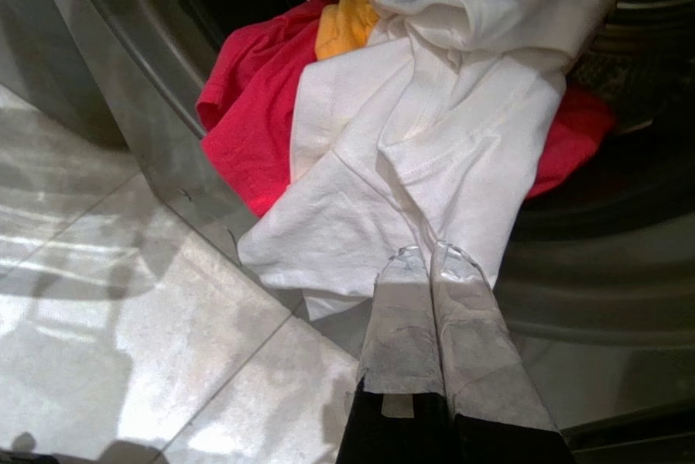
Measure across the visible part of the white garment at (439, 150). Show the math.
True size ≈ 17.6 cm
Endpoints: (297, 92), (529, 187)
Size in the image = √((529 - 297)² + (187 - 92)²) = 251 px
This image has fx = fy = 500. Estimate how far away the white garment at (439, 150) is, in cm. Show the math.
Depth = focal length × true size / size in the image = 500 × 17.6 / 251 = 35.1 cm
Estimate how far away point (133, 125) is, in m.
0.572
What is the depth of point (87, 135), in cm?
77.5
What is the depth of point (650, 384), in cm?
34.8
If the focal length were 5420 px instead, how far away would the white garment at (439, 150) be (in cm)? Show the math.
Depth = focal length × true size / size in the image = 5420 × 17.6 / 251 = 380.0 cm
